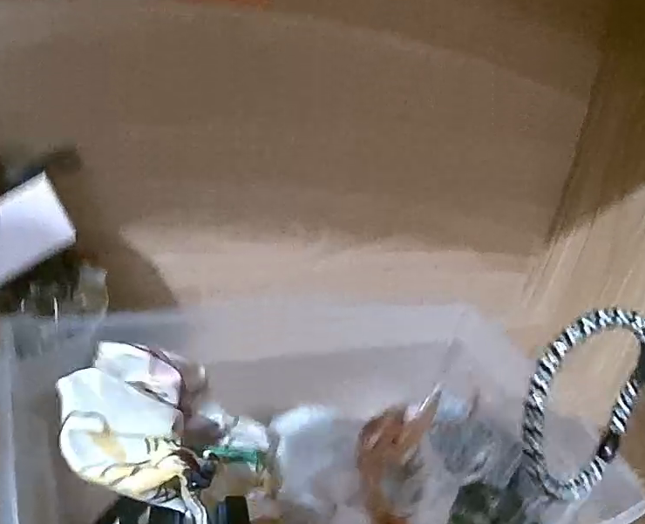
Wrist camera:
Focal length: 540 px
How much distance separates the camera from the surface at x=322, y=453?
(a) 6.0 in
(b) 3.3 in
a
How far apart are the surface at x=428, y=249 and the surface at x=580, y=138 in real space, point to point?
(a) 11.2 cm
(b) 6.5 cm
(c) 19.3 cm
c
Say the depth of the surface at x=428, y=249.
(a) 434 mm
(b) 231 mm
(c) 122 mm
a
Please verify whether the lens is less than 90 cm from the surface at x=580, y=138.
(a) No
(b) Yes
b
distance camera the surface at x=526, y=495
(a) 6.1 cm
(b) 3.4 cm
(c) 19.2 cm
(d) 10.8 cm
c
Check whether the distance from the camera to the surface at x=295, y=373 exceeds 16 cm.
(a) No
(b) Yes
b
